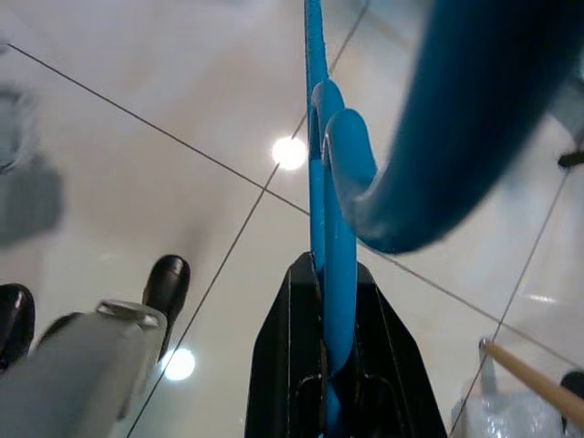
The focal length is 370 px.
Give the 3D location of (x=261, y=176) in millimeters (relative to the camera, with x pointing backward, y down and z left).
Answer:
(-674, -70, 56)

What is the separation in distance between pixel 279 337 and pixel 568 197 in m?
0.964

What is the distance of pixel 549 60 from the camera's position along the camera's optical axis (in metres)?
0.046

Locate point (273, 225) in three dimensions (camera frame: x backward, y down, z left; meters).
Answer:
(-0.674, 0.021, 0.034)

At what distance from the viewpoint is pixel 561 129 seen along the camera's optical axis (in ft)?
2.663

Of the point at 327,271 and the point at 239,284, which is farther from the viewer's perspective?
the point at 239,284

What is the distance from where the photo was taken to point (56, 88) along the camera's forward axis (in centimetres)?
62.5

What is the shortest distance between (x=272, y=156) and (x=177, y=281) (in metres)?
0.276

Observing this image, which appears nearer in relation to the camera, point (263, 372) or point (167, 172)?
point (263, 372)

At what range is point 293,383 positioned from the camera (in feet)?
0.208

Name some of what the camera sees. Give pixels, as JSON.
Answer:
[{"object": "blue hanger", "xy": [340, 228]}]

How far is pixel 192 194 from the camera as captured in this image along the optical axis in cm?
65.5

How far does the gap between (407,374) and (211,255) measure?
613mm

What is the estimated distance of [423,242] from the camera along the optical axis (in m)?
0.053

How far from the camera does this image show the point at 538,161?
0.797 meters

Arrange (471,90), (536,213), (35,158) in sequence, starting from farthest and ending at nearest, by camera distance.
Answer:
1. (536,213)
2. (35,158)
3. (471,90)

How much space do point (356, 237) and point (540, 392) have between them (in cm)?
70.4

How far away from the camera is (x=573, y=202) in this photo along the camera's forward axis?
0.812 metres
